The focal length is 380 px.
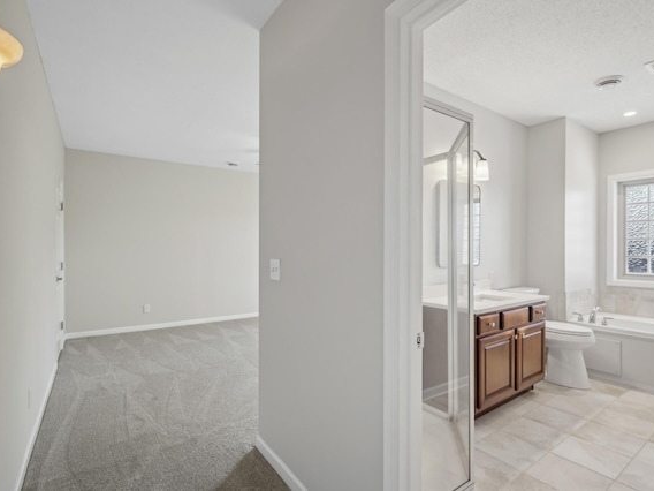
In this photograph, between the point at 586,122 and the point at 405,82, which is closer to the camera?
the point at 405,82

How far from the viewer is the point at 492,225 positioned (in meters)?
3.93

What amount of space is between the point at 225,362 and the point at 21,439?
2.17 meters

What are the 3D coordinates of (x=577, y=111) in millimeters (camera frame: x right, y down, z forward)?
(2598, -1391, 3842)

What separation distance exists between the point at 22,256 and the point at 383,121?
216 cm

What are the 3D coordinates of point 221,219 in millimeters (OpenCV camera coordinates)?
(-1793, -442, 6498)

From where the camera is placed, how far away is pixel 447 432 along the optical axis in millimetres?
2014

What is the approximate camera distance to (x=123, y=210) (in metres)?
5.64

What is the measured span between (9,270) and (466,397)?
241 cm

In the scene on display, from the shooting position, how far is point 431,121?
1.89 m

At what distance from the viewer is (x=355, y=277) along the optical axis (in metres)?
1.60

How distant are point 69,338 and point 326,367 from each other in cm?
498

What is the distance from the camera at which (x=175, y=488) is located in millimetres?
2035

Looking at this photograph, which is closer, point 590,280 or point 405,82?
point 405,82

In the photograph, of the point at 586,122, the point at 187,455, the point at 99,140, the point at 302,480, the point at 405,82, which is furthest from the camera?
the point at 99,140

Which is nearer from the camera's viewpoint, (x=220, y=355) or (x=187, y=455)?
(x=187, y=455)

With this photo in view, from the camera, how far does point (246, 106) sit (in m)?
3.74

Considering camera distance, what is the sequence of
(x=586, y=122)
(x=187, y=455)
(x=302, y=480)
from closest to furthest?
(x=302, y=480)
(x=187, y=455)
(x=586, y=122)

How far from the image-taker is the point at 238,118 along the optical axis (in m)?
4.06

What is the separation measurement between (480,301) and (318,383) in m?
1.98

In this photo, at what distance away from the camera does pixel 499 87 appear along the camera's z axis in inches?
132

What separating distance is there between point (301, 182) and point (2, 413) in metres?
1.73

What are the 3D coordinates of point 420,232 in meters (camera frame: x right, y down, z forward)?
(0.36, -0.05, 1.42)
